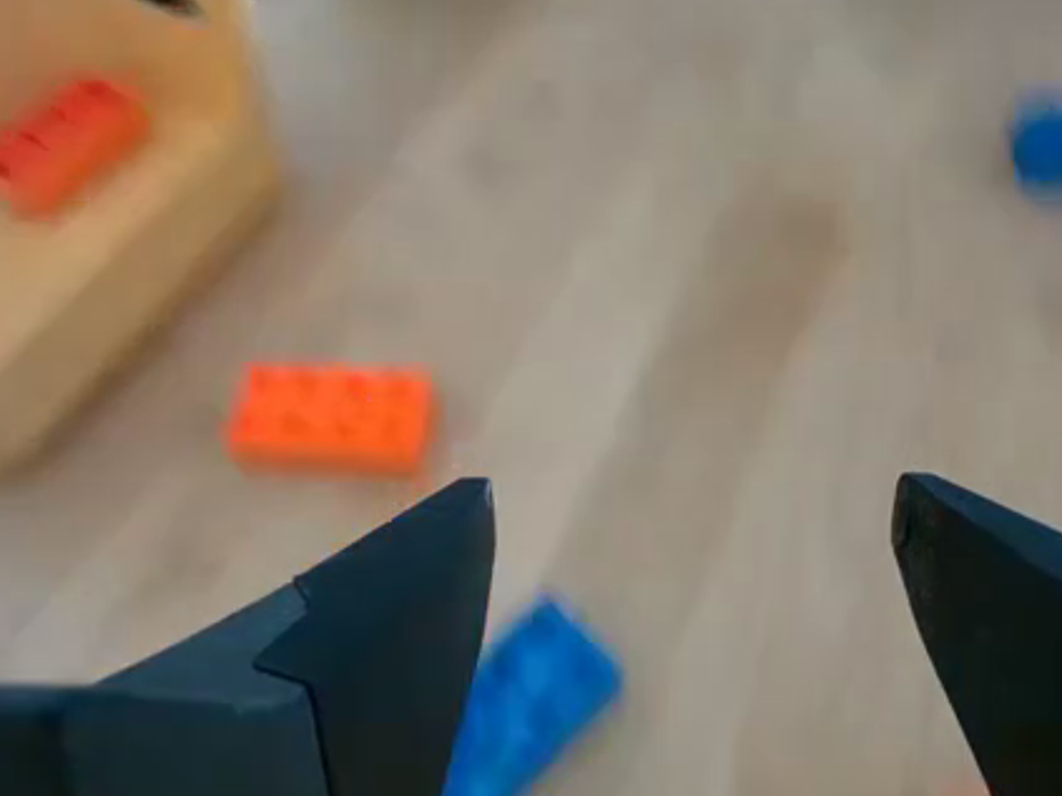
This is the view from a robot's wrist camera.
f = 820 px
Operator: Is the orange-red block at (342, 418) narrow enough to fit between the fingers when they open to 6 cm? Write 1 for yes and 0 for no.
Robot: 1
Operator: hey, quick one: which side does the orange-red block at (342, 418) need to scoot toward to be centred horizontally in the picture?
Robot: Right.
